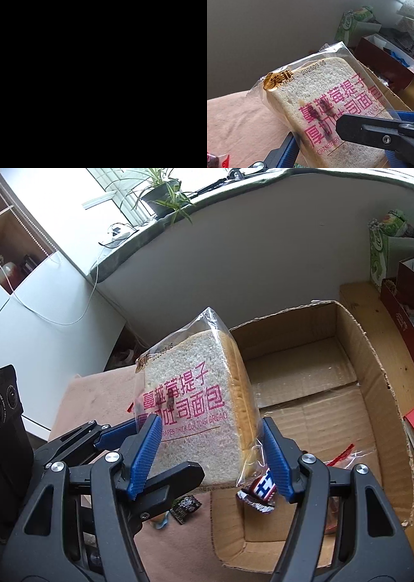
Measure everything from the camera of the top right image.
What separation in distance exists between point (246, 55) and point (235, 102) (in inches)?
19.43

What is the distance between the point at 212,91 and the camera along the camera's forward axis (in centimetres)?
72.4

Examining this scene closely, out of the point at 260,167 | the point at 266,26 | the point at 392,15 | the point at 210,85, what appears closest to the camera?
the point at 260,167

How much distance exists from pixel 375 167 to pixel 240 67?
2.461 ft

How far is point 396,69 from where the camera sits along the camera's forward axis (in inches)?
24.91

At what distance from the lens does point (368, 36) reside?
738 mm

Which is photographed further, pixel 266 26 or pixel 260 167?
pixel 266 26

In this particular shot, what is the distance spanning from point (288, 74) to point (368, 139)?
0.076 m

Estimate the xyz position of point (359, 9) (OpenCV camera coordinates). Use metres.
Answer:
(0.238, -0.391, 0.725)

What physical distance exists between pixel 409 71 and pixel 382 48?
212 millimetres

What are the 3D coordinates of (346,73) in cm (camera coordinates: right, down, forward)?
(3.1, -0.9, 13.4)

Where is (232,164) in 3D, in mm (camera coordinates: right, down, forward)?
(-118, 110, 188)

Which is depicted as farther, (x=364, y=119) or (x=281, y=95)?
(x=281, y=95)

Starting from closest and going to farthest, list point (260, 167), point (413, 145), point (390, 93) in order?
1. point (413, 145)
2. point (260, 167)
3. point (390, 93)

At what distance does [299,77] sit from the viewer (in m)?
0.124

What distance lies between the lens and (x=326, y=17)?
0.742 metres

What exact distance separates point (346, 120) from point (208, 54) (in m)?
0.698

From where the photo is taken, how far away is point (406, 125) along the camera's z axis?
7.1 centimetres

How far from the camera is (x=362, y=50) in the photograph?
71.9 centimetres

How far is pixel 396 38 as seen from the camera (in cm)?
85.7

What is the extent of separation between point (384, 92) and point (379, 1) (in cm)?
75.8

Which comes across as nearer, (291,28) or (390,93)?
(390,93)

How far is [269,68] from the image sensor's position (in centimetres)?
81.7
